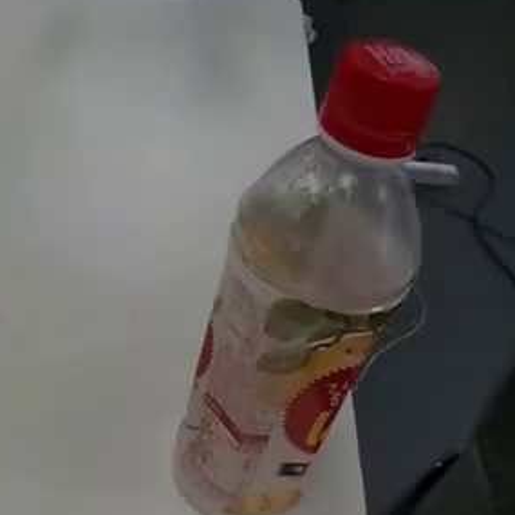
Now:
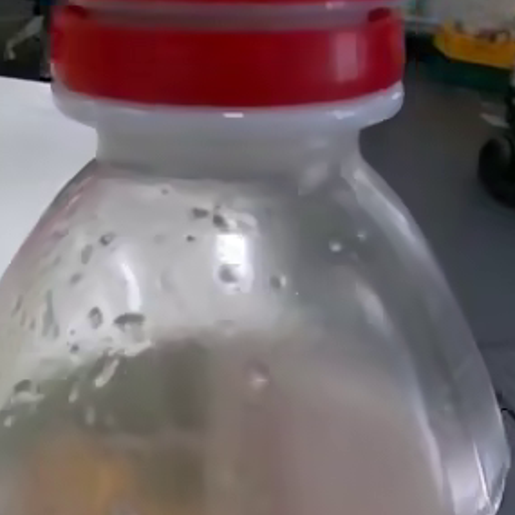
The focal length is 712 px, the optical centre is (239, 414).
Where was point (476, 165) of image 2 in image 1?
out of view
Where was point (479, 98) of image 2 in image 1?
out of view
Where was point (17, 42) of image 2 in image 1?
out of view
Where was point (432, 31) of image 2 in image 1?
out of view
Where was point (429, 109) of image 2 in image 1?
out of view
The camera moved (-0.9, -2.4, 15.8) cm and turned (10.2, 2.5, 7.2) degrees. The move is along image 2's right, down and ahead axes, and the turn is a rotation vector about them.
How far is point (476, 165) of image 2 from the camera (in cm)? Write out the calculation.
Same point in image 1: out of view, so can't triangulate
Estimated depth ≈ 340.8 cm
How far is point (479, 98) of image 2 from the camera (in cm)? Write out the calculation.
Same point in image 1: out of view, so can't triangulate
Estimated depth ≈ 440.6 cm
